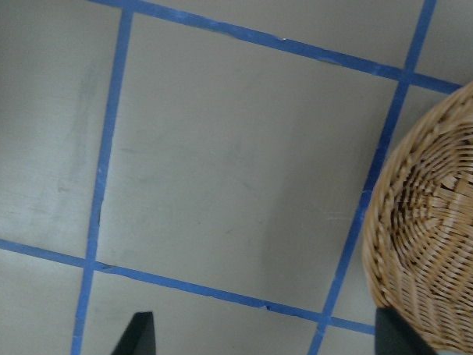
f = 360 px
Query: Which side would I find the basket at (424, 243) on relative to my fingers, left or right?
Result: right
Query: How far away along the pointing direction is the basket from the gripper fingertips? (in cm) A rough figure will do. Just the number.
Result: 17
